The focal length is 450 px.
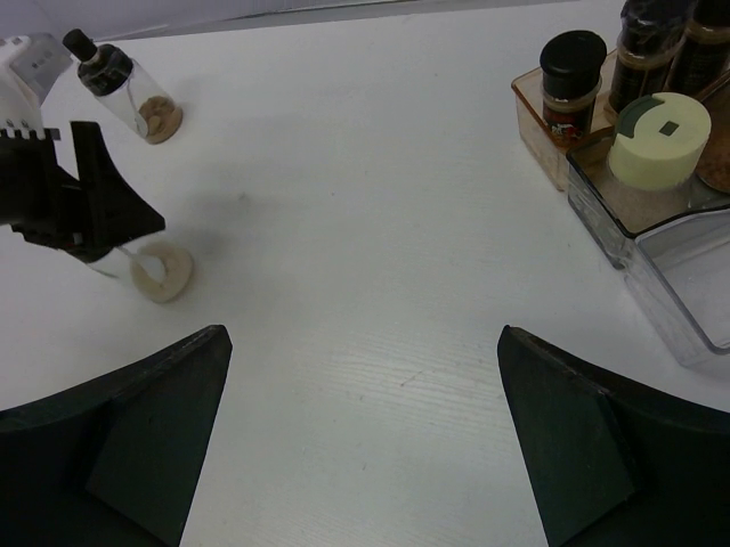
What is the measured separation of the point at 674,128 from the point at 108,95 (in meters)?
0.54

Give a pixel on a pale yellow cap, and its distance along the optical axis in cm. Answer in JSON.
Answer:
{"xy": [662, 139], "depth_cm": 24.8}

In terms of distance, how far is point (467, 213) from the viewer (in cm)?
39.2

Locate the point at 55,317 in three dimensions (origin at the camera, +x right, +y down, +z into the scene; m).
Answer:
(-0.358, 0.053, 0.520)

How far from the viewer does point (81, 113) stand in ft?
2.22

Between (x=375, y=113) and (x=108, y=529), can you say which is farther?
(x=375, y=113)

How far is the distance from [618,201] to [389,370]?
20.4 centimetres

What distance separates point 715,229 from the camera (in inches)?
11.96

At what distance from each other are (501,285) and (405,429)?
0.442 ft

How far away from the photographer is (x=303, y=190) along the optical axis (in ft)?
1.52

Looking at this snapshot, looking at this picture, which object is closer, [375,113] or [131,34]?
[375,113]

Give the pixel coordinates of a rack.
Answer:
(673, 286)

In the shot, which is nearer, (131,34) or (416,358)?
(416,358)

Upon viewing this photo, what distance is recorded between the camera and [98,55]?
488 millimetres

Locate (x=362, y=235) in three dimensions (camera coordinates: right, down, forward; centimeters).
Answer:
(0.1, -3.4, 42.0)

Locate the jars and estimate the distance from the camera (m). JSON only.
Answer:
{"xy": [568, 108], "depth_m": 0.317}

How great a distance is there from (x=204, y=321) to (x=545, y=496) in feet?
1.28

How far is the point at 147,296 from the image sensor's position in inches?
18.91

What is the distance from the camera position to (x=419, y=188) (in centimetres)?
41.8

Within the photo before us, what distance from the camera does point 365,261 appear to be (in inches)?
16.04
